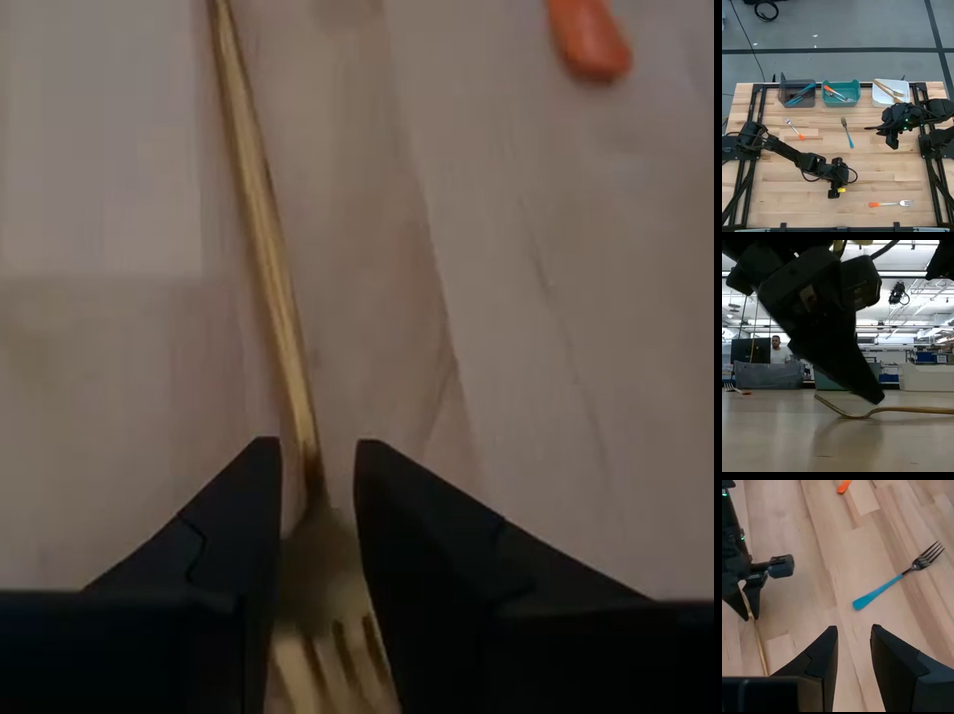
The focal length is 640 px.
<question>From the fingertips, how far forward (along the gripper axis) is the slim all-gold fork @ column 262, row 219? Reply in plain English.</question>
<answer>Roughly 45 millimeters ahead of the tips.</answer>
<question>In the left-right direction, how far is the slim all-gold fork @ column 262, row 219 from the fingers? Reply in plain English.</question>
<answer>About 11 millimeters left, I think.</answer>
